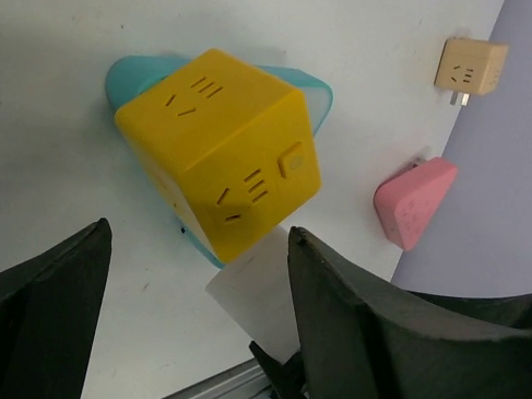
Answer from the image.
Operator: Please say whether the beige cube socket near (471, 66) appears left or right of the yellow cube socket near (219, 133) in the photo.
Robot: Right
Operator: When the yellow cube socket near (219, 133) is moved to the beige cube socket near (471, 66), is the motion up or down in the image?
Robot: Up
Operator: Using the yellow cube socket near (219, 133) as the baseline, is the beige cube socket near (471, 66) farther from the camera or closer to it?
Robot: Farther
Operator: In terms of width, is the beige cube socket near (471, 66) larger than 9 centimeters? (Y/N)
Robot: N
